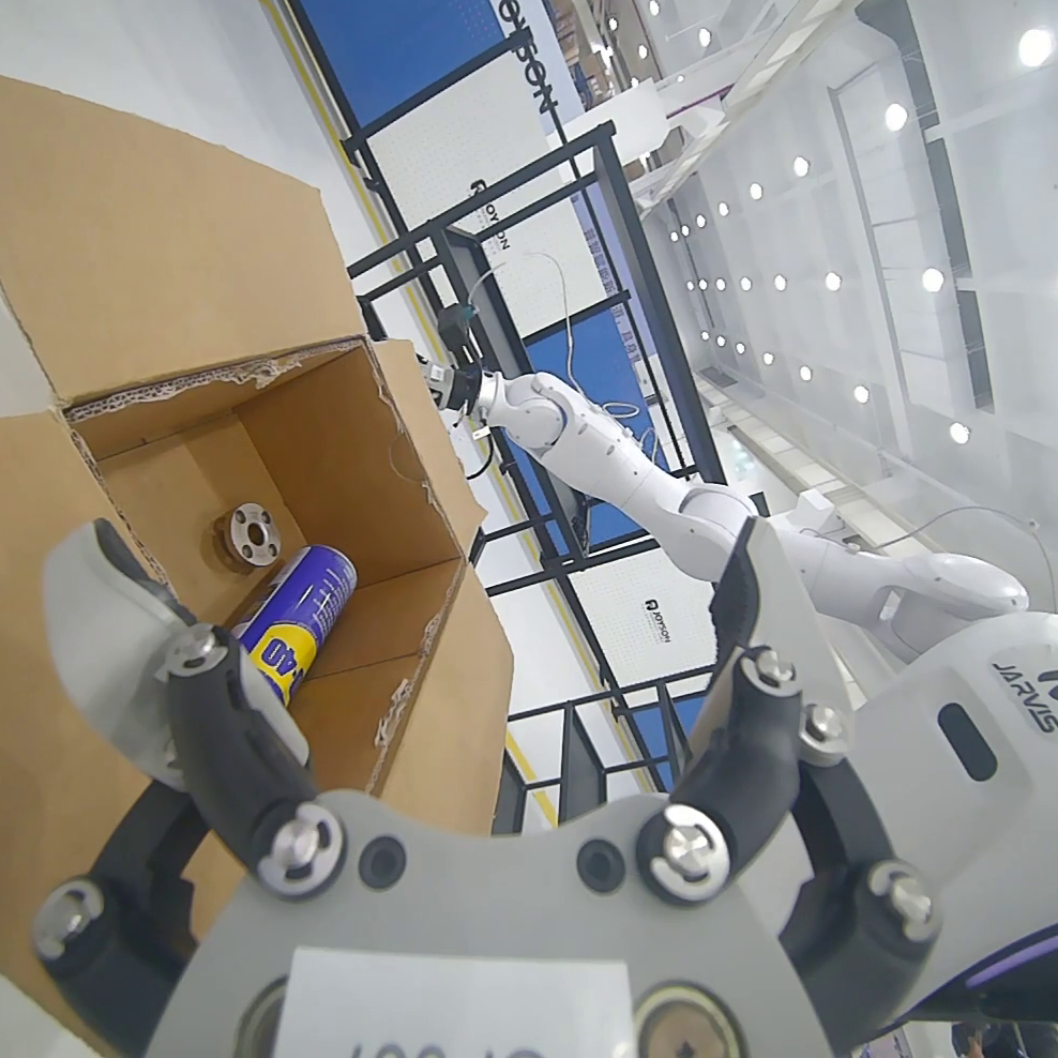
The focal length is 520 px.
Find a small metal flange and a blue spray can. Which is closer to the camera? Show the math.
Small metal flange: pixel (248, 534), depth ≈ 43.7 cm
Blue spray can: pixel (297, 622), depth ≈ 38.3 cm
Compare the depths: 38.3 < 43.7
Closer to the camera: blue spray can
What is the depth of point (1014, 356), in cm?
374.5
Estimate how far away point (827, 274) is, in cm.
480.5
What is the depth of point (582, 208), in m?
2.736
